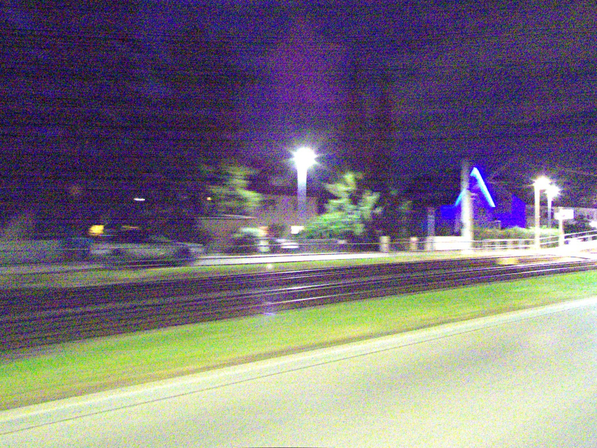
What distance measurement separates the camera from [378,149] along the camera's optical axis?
2882 centimetres

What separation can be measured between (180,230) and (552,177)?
273 ft

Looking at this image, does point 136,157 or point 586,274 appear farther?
point 136,157

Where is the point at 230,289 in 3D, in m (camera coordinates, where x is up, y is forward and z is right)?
(-1.75, 10.11, -1.89)

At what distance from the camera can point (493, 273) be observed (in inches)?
491

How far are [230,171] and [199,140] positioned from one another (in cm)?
225

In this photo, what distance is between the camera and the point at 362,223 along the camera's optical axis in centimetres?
2715

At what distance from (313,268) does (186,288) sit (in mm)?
5735

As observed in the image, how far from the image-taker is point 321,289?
9937 mm

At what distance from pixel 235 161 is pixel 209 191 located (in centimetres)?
371

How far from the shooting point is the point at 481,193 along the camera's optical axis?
6208cm

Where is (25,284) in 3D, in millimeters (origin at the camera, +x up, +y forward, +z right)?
(-1708, 10542, -8030)

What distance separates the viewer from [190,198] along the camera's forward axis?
24543mm

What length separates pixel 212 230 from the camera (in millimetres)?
21742

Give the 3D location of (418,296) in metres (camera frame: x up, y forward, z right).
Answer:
(-1.43, 7.59, 2.45)

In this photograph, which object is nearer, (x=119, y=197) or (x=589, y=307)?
(x=589, y=307)

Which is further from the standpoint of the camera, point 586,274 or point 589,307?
point 586,274

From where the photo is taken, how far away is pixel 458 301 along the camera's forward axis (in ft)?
22.7

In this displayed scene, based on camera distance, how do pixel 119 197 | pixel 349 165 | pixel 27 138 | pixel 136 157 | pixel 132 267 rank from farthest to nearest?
pixel 349 165 → pixel 119 197 → pixel 136 157 → pixel 27 138 → pixel 132 267

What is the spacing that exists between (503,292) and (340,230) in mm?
18967

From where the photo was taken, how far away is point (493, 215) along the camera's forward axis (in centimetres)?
6918

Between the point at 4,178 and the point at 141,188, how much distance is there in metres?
6.68

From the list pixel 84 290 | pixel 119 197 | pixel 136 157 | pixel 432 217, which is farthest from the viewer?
pixel 432 217
